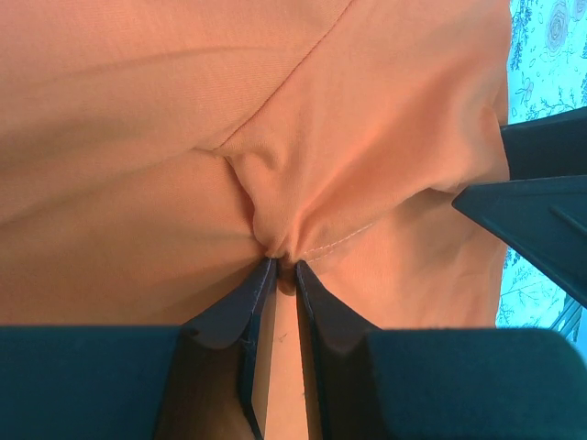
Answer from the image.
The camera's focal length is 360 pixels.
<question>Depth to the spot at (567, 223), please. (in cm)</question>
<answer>Approximately 14.6 cm.</answer>
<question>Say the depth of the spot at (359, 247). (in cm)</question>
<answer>Approximately 18.5 cm.</answer>
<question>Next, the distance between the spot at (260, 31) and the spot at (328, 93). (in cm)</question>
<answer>Approximately 3.4 cm.</answer>
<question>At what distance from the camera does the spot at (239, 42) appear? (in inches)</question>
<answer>Approximately 4.3 in.</answer>
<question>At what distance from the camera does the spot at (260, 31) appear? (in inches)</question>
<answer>Approximately 4.4 in.</answer>
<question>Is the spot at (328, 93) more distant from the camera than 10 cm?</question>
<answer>Yes.</answer>
